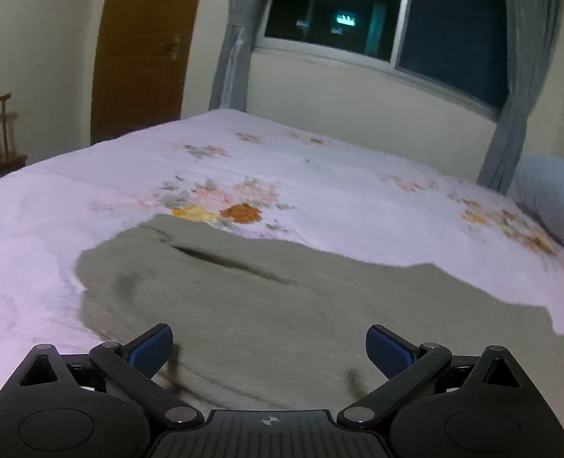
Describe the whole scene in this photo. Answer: A rumpled grey-brown cloth lies on a bed covered with a pale pink floral sheet. Behind the bed are a dark window with grey curtains and a brown door. Black gripper parts with blue pads are visible at the bottom of the view.
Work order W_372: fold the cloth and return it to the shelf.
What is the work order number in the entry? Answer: W_372
Please tell me the depth of the pale pink floral sheet at (x=48, y=225) as seen from the camera. (Unit: metres) Answer: Around 0.275 metres
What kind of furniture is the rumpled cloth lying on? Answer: It is lying on a bed.
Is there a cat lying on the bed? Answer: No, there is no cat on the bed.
